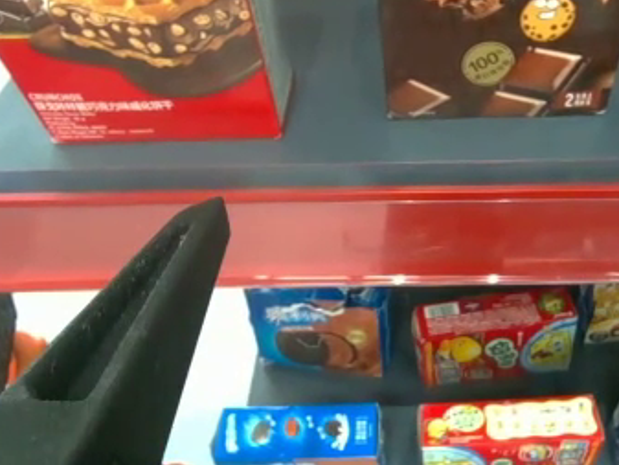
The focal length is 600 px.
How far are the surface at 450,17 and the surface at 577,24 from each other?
Somewhere around 4.5 cm.

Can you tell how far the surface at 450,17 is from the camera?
20.7 cm from the camera.

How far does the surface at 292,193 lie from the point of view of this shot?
About 23.1 cm from the camera.

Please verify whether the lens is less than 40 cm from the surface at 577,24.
yes

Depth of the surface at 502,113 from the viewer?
That's 23.3 cm.

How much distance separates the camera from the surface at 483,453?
47.5 cm, roughly.

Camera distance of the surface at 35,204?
25.2 cm, roughly.

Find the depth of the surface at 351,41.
About 28.7 cm.

